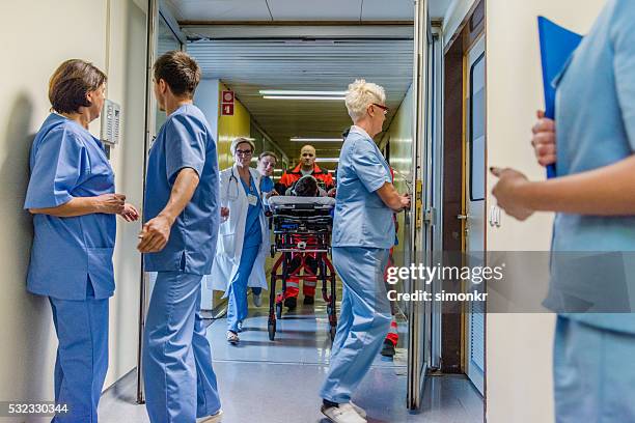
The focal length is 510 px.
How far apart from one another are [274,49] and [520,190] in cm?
372

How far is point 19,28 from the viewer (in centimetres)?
167

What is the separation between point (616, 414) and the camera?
59cm

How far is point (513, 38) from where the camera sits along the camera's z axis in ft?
4.49

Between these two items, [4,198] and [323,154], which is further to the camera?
[323,154]

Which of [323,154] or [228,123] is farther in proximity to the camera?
[323,154]

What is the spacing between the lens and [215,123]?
4.84 m

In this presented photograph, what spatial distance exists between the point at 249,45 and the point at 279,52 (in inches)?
10.9

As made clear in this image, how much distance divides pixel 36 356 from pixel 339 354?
3.74ft

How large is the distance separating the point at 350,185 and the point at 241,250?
6.09ft

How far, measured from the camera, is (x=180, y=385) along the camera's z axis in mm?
1690

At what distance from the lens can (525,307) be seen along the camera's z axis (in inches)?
42.9

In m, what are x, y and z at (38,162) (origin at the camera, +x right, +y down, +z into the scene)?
(-0.90, -0.16, 1.65)

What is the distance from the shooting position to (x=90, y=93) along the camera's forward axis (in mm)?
1773

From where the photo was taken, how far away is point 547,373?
3.31ft

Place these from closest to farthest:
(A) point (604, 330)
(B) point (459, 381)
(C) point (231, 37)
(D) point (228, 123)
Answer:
1. (A) point (604, 330)
2. (B) point (459, 381)
3. (C) point (231, 37)
4. (D) point (228, 123)

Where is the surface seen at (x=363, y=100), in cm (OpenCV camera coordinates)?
(20, -49, 223)

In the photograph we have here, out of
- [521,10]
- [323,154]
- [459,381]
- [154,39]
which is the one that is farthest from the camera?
[323,154]

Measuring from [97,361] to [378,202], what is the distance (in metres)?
1.22

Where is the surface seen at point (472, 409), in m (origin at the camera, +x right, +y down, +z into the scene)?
(0.73, 0.93, 2.38)

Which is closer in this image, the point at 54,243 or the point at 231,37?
the point at 54,243

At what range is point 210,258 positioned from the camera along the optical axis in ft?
5.84

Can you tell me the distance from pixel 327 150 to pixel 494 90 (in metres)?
10.0
